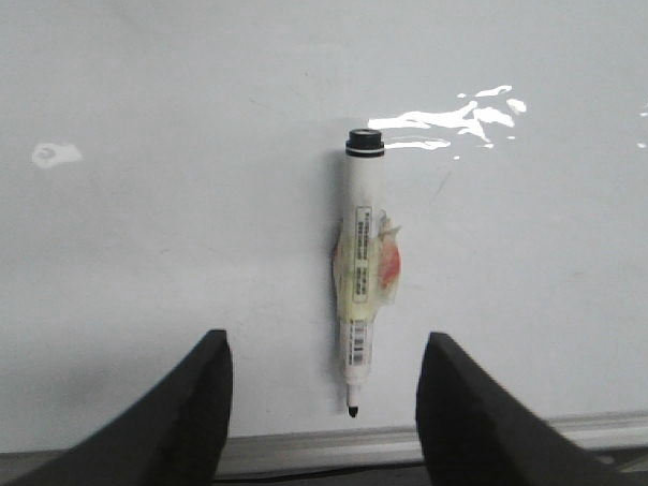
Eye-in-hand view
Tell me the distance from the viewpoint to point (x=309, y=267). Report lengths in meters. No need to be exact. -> 0.25 meters
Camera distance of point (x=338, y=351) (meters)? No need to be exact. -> 0.26 meters
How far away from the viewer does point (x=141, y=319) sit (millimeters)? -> 253 millimeters
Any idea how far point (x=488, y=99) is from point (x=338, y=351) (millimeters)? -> 135 millimeters
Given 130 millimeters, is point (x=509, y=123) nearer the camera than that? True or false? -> false
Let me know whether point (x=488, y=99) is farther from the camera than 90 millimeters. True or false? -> true
